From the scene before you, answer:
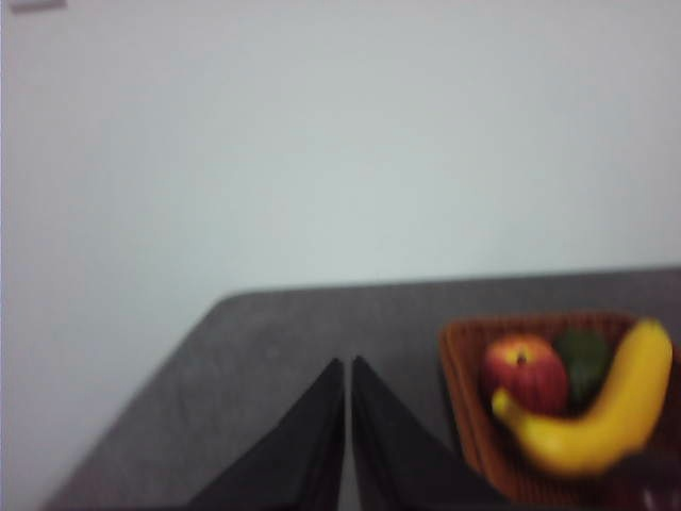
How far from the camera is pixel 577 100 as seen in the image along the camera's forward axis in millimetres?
673

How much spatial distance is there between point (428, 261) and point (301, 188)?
224mm

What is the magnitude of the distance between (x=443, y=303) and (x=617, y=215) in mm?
298

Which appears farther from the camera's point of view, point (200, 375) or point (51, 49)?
point (51, 49)

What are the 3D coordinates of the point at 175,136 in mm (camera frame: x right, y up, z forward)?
(-250, 172, 700)

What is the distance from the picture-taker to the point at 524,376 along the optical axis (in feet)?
1.206

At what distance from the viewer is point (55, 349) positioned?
80.4cm

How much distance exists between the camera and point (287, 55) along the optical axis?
0.664m

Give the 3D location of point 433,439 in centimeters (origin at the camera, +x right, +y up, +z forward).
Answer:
(1.5, -3.2, 8.4)

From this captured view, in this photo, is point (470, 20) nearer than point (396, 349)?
No

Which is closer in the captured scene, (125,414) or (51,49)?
(125,414)

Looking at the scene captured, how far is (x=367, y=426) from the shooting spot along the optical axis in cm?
9.2

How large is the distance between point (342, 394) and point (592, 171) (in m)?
0.711

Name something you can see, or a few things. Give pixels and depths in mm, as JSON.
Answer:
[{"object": "basket", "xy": [468, 427], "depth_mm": 334}]

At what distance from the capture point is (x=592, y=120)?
681 mm

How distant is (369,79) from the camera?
671mm

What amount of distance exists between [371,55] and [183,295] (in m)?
0.462

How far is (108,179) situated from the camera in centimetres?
72.1
